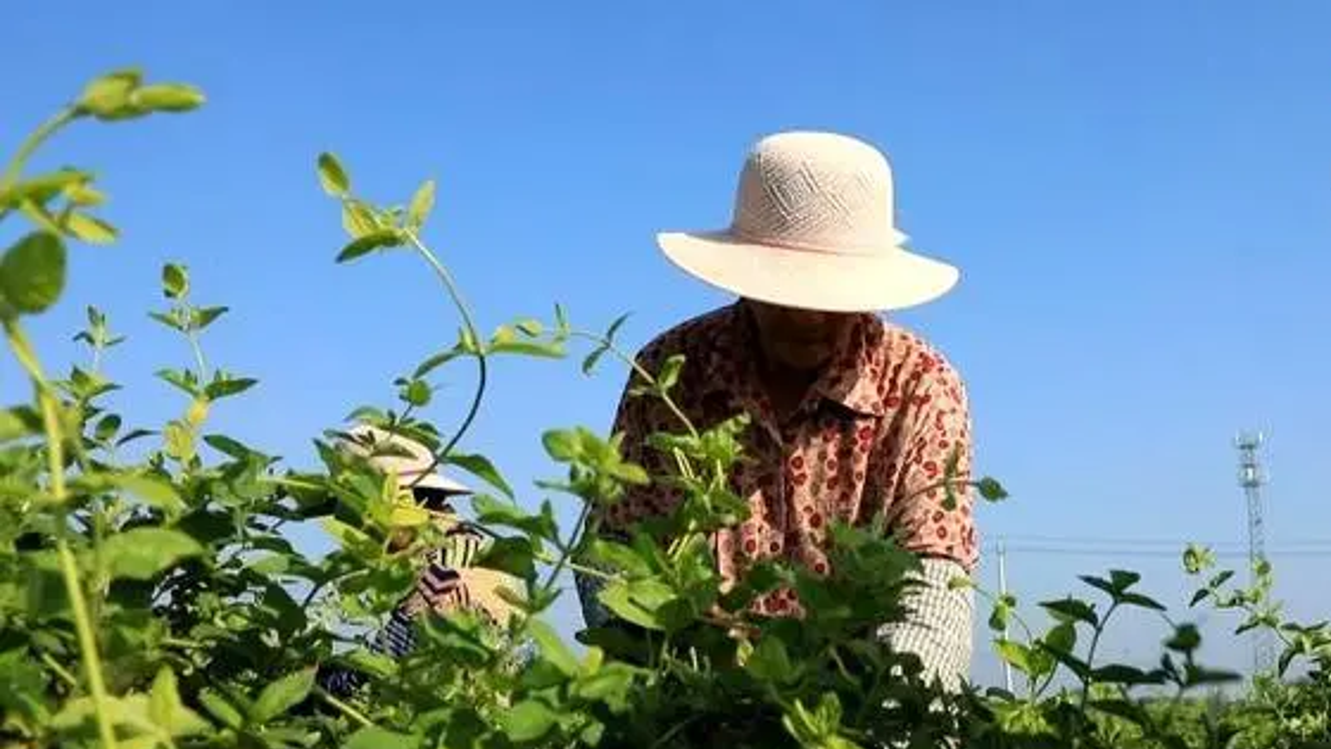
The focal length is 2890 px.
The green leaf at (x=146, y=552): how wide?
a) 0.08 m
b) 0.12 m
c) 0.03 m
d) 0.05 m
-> c
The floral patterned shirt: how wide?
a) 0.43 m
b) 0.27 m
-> a
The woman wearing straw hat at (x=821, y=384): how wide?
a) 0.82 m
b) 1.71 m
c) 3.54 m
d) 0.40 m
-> d
